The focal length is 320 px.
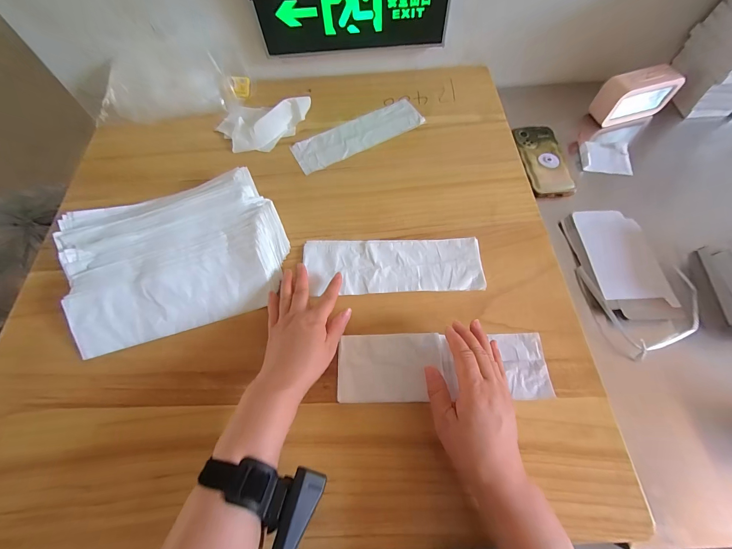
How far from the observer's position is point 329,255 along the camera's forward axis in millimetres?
465

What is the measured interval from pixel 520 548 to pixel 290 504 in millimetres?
196

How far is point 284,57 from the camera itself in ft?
2.103

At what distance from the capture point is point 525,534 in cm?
25.8

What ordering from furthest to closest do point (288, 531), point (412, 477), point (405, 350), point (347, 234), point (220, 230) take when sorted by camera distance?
point (347, 234), point (220, 230), point (405, 350), point (412, 477), point (288, 531)

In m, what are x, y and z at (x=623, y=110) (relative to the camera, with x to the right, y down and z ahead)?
(0.499, -0.317, 0.613)

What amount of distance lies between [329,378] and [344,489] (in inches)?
4.52

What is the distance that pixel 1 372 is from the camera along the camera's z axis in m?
0.399

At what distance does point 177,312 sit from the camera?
1.401 feet

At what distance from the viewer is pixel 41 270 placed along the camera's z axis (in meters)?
0.473

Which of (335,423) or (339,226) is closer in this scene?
(335,423)

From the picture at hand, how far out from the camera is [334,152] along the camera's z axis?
556 millimetres

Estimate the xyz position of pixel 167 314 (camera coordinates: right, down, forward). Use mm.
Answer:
(-266, 53, 425)

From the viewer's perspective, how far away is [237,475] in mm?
273

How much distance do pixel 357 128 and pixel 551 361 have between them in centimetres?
48.4

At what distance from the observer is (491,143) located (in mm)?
556

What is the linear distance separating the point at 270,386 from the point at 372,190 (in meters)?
0.337

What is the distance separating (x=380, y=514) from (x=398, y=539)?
26 mm

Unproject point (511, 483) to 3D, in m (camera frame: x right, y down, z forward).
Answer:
(0.127, 0.182, 0.275)

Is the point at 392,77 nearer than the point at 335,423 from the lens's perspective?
No

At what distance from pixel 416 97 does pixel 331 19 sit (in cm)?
19.7

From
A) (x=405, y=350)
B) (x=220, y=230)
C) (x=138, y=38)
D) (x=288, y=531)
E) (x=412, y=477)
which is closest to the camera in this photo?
(x=288, y=531)

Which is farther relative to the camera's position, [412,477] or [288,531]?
[412,477]
